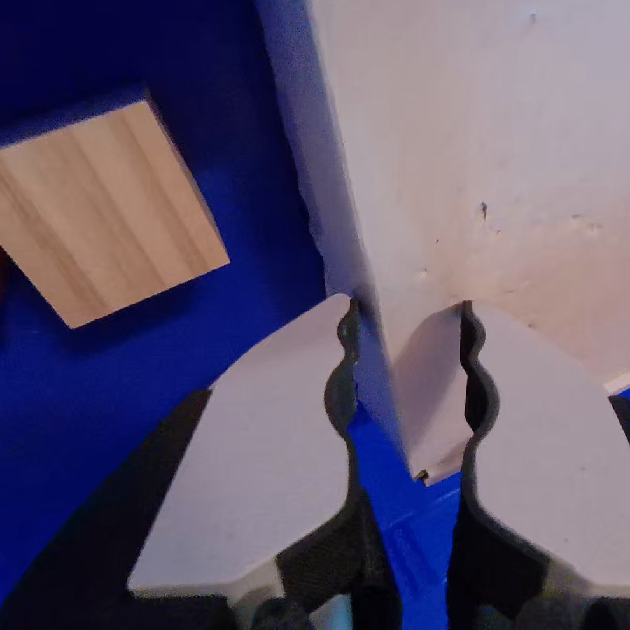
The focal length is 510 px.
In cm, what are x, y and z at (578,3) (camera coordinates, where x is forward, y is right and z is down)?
(10.5, 5.8, -6.7)

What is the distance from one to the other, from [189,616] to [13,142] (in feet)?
0.312

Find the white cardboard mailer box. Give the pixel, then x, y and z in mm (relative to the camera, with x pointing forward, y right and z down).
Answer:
(503,149), at (117, 46, -39)

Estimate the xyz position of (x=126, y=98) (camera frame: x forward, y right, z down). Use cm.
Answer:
(12.3, -3.8, -4.6)

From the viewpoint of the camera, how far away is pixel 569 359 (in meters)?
0.095

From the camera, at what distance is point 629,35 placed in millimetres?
111

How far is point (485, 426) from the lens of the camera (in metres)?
0.085

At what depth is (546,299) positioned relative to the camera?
0.462 ft

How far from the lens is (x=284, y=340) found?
0.111 metres

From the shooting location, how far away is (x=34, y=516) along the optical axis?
7.81 inches

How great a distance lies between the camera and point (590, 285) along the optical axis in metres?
0.143

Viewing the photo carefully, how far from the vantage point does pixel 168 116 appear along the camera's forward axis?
0.151 m
